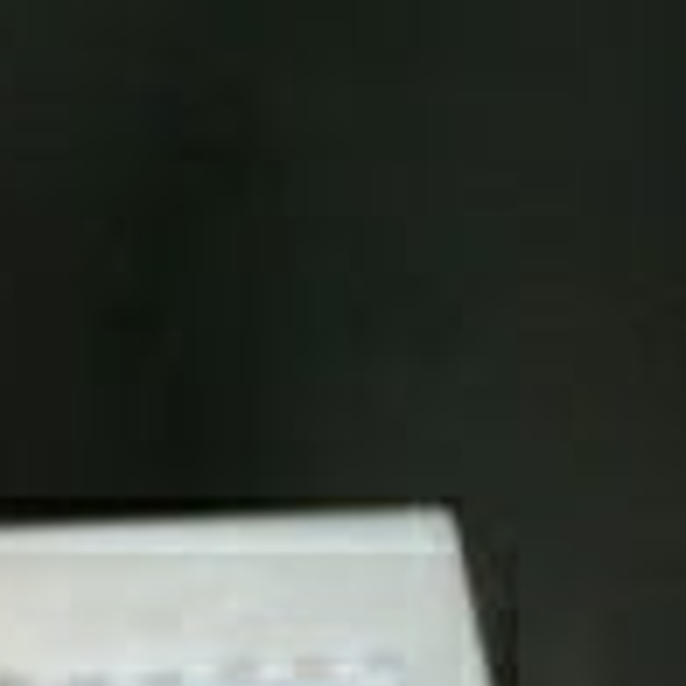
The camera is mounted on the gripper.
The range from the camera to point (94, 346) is 0.129 m.
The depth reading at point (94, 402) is 0.130 m.
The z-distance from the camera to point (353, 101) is 0.126 m.
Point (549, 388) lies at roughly 0.134 m from the camera.
